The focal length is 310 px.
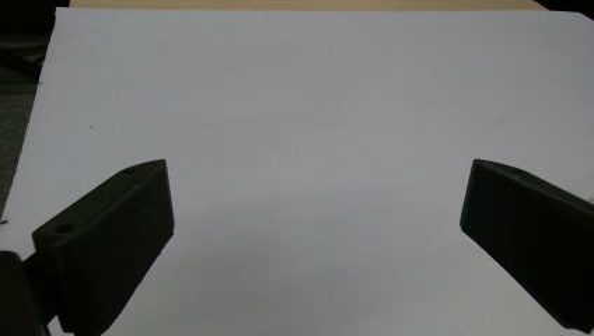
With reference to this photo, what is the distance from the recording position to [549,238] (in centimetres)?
7.0

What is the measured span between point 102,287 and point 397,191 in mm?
206

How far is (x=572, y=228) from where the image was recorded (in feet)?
0.213

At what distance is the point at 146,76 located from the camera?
263 millimetres

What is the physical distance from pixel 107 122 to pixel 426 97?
289 millimetres

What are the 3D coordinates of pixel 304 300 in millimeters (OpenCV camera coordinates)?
(4, 76, 175)

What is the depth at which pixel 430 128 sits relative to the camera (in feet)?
0.923

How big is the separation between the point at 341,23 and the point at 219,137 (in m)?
0.234

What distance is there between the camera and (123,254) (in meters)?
0.070

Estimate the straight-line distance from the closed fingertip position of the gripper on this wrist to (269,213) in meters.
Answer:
0.101

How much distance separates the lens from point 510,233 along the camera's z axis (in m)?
0.080

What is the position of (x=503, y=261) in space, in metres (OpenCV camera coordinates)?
(0.056, 0.025, 0.082)

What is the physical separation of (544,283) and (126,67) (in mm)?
308

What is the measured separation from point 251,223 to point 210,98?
12.1 centimetres

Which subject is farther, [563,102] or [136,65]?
[563,102]

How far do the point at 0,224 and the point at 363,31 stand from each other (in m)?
0.373

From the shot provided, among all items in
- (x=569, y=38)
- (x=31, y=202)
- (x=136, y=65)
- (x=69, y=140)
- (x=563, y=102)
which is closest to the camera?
(x=31, y=202)

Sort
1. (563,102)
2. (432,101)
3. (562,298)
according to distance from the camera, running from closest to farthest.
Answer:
(562,298), (432,101), (563,102)

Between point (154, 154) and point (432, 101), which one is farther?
point (432, 101)

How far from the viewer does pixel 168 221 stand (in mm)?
88

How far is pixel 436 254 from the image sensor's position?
8.12 inches

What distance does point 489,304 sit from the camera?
0.624 feet

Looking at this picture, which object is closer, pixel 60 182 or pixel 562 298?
pixel 562 298

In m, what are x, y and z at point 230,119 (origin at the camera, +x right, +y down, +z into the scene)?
(-0.054, -0.040, 0.248)

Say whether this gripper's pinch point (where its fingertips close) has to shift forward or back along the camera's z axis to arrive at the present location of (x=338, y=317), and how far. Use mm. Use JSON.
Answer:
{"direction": "forward", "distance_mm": 61}

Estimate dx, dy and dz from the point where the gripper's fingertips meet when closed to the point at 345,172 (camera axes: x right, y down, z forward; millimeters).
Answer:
(27, 2, 123)

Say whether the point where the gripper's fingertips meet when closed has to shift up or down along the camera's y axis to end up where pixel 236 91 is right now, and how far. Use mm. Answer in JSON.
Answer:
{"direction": "up", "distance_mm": 70}
